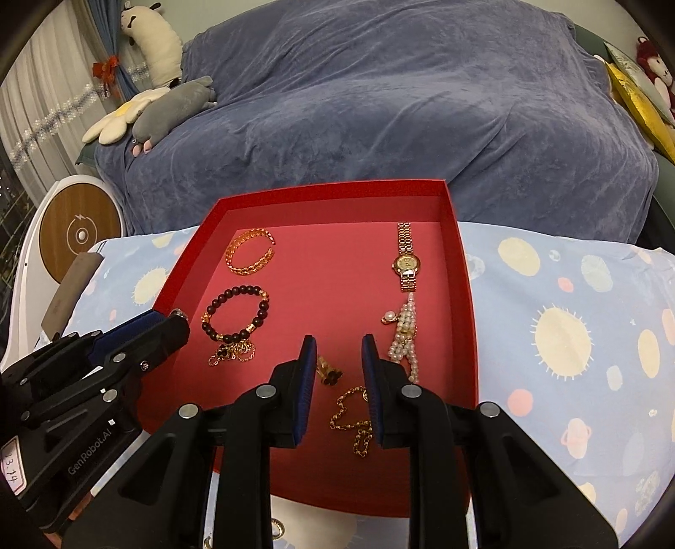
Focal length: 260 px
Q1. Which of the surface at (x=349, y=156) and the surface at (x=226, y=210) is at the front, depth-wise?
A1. surface at (x=226, y=210)

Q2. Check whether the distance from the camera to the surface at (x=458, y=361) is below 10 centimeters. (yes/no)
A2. No

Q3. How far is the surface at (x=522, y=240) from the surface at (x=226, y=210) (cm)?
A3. 32.3

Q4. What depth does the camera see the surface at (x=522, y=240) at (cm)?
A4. 21.3

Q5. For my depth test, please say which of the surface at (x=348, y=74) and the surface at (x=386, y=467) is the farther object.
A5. surface at (x=348, y=74)

